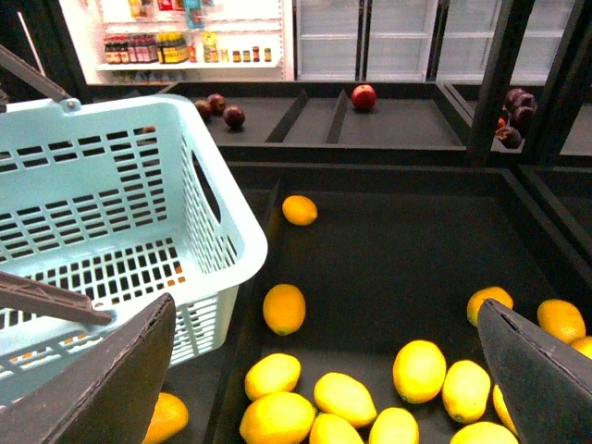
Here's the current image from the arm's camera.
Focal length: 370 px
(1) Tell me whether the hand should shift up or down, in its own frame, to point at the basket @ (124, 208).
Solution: down
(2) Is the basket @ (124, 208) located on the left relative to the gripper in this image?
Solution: yes
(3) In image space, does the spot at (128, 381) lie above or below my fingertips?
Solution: below
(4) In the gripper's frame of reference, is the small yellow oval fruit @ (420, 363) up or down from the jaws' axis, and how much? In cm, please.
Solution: 33.1 cm down
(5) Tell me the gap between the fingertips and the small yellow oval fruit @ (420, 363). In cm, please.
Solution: approx. 44.6 cm
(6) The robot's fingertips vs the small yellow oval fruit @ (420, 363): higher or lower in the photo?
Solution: higher
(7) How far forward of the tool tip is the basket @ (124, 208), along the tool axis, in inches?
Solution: approx. 13.9 in
